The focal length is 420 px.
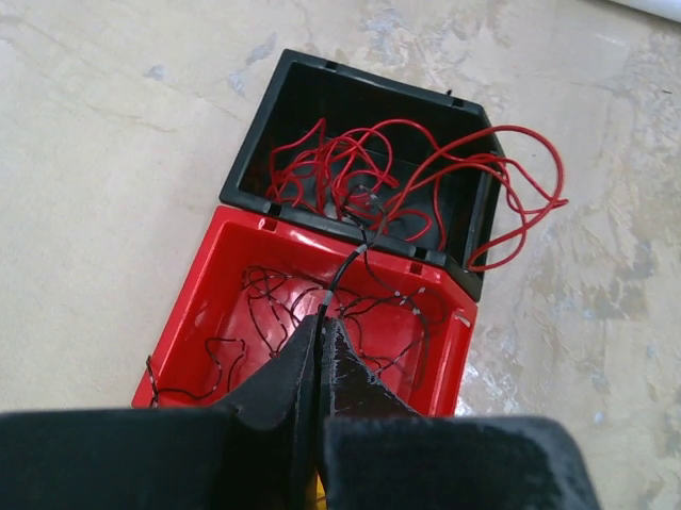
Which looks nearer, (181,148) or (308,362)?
(308,362)

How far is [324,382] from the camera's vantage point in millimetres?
89

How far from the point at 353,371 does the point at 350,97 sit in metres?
0.243

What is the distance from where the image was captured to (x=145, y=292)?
0.305 m

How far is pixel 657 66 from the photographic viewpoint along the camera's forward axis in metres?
0.398

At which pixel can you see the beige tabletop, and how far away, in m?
[106,161], 0.334 m

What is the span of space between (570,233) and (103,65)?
423 mm

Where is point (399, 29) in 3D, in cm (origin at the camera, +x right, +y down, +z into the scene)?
(5.6, -21.4, 39.2)

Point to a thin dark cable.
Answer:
[346,264]

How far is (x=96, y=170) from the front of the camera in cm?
33.1

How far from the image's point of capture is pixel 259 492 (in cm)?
5.2

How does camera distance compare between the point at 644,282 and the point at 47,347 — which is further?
the point at 644,282

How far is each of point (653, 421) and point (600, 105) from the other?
0.899 ft

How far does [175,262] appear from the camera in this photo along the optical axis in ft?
1.027

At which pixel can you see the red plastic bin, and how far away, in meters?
[201, 298], 0.238 meters

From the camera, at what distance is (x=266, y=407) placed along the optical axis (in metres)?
0.075

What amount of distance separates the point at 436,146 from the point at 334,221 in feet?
0.367

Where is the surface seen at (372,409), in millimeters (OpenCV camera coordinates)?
(6, 28, 74)

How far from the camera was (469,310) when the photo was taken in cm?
27.1

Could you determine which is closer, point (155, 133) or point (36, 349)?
point (36, 349)
